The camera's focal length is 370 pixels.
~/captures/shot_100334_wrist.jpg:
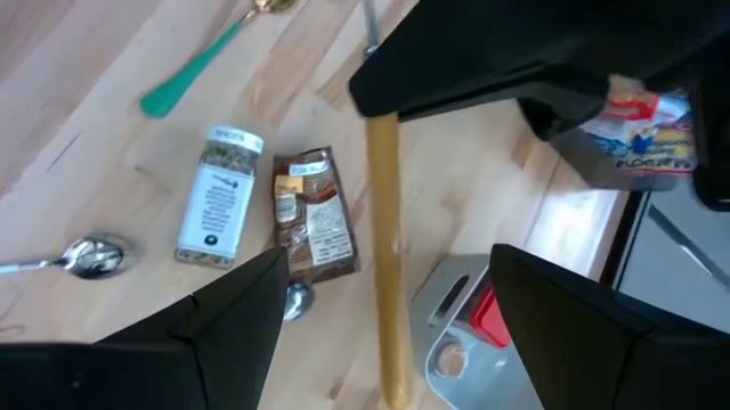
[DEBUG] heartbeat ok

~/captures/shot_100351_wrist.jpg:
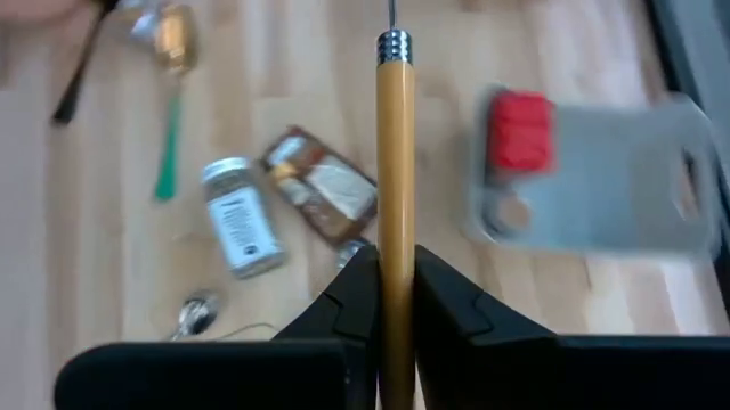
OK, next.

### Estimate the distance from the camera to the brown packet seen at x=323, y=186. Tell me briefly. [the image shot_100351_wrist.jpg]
The brown packet seen at x=323, y=186 sits about 36.4 cm away.

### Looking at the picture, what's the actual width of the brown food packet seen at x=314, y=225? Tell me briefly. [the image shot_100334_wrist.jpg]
6.8 cm, roughly.

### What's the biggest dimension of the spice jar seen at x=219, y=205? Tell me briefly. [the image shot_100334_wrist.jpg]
Around 10.5 cm, longest side.

